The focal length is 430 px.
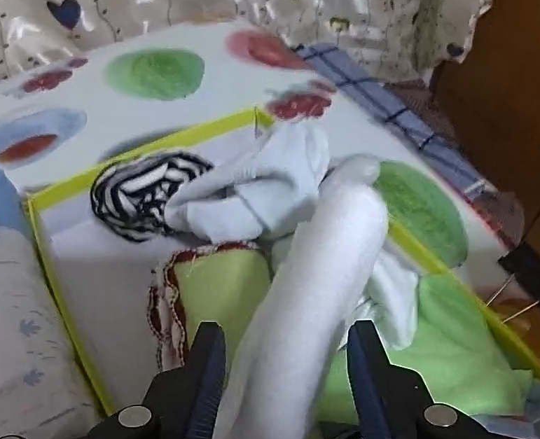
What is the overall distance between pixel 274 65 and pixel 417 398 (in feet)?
1.08

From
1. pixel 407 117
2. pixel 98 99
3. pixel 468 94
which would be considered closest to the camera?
pixel 98 99

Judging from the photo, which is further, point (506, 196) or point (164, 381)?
point (506, 196)

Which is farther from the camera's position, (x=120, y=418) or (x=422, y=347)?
(x=422, y=347)

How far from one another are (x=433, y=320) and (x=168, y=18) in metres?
0.54

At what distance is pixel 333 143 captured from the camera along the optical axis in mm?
294

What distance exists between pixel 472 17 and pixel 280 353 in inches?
32.28

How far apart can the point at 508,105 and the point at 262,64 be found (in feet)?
2.31

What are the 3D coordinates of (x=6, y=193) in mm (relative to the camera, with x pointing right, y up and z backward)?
(-125, 12, -177)

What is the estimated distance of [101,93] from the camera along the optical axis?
33.4cm

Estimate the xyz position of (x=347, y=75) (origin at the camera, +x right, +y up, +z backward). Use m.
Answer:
(0.123, 0.230, -0.654)

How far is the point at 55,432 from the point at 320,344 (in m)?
0.09

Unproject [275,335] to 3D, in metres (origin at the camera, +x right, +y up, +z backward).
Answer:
(0.002, -0.034, -0.124)

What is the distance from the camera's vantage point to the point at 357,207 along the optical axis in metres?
0.14

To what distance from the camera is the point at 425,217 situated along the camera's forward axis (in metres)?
0.25

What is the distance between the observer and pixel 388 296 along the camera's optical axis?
0.16 meters

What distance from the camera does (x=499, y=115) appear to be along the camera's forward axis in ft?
2.77

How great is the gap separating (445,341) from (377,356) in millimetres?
73

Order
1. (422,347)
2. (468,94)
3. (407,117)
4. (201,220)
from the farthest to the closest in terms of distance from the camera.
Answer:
(468,94) → (407,117) → (201,220) → (422,347)

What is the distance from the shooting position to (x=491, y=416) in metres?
0.13

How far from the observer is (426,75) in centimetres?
91.5

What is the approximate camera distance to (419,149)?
593 mm

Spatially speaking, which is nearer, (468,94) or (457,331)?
(457,331)
